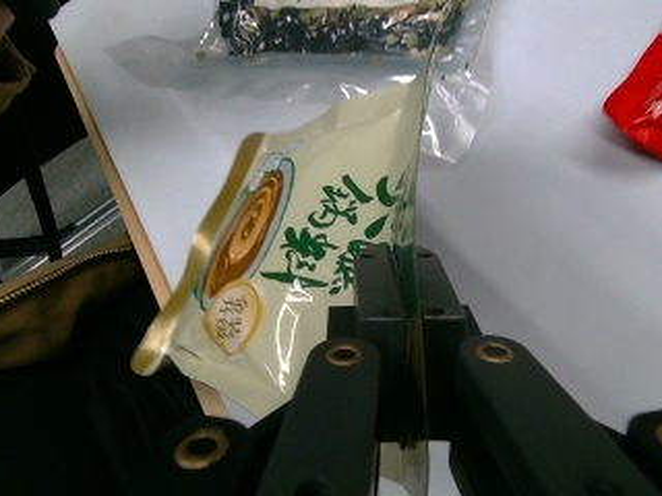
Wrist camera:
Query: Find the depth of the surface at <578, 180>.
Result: 16.6 cm
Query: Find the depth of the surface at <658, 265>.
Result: 14.2 cm
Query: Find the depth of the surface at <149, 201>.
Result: 24.2 cm
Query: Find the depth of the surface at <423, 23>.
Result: 21.8 cm
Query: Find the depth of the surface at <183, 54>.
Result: 26.7 cm
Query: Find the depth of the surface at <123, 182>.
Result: 27.2 cm
